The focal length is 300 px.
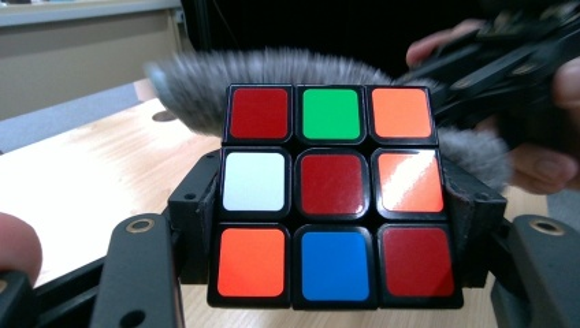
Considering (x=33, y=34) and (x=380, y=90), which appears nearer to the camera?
(x=380, y=90)

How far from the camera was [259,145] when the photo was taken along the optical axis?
0.09 meters

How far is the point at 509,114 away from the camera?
16.2 centimetres

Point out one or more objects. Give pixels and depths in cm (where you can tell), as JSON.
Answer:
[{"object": "fluffy grey cloth", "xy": [274, 75]}, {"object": "scrambled colour puzzle cube", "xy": [333, 197], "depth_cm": 7.9}]

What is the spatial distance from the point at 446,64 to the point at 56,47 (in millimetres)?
1647

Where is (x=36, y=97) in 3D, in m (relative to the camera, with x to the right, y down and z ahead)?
(-1.103, -0.289, 1.281)

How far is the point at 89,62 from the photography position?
1.42m

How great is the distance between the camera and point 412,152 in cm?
8.3

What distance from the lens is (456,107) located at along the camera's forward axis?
0.15 m

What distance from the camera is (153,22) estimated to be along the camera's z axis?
1629 millimetres

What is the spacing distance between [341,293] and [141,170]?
1.137 feet

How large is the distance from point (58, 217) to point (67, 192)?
43 millimetres

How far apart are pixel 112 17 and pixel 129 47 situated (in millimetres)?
152

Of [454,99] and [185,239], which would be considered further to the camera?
[454,99]

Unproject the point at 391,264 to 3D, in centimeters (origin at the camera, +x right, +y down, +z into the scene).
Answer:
(2.5, 2.4, 7.2)

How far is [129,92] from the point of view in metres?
2.02

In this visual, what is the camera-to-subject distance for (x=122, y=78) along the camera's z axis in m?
1.57

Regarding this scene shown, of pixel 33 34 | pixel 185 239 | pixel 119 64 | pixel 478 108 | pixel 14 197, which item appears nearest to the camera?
pixel 185 239
